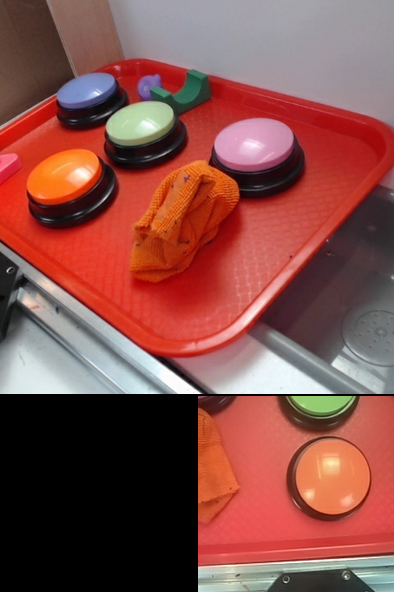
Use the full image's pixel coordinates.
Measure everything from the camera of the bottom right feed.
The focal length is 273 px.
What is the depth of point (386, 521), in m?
0.287
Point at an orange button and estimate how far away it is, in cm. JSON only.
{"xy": [331, 475], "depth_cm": 25.9}
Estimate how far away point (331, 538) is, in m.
0.286
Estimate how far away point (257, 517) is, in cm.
28.6
